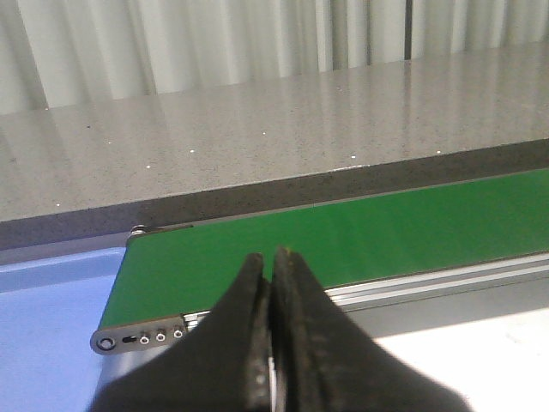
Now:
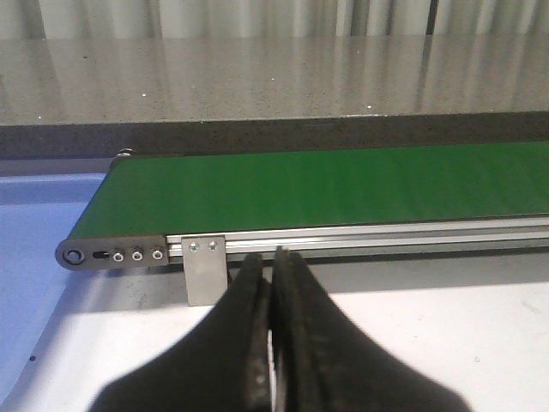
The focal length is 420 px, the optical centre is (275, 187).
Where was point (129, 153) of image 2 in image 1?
[142, 229]
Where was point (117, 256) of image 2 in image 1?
[144, 339]
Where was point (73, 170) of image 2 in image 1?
[92, 248]
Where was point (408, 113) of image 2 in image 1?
[389, 161]
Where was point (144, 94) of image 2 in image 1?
[148, 166]
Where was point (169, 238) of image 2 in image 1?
[186, 317]
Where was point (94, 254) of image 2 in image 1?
[123, 339]
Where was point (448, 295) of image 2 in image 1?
[440, 336]
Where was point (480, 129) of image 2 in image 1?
[457, 166]
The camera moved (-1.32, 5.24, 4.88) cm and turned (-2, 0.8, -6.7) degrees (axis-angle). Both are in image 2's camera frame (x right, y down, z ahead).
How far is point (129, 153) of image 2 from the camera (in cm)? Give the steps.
Match in image 1: (142, 229)
Lens distortion: small
With the camera's turn undone = (142, 229) rotated by (2, -0.8, 6.7) degrees = (133, 198)
Disparity in y = 198 - 153 = 45 px
Pixels from centre = 198 - 187 = 11 px
Depth = (focal length * move down - pixels from centre * move ahead) / disparity = (420 * 5.24 - 11 * 4.88) / 45 = (2200.8 - 53.68) / 45 = 2147.12 / 45 = 47.7 cm
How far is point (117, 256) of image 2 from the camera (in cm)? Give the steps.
Match in image 1: (144, 339)
Lens distortion: small
With the camera's turn undone = (144, 339) rotated by (2, -0.8, 6.7) degrees = (123, 307)
Disparity in y = 307 - 256 = 51 px
Pixels from centre = 307 - 187 = 120 px
Depth = (focal length * move down - pixels from centre * move ahead) / disparity = (420 * 5.24 - 120 * 4.88) / 51 = (2200.8 - 585.6) / 51 = 1615.2 / 51 = 31.7 cm
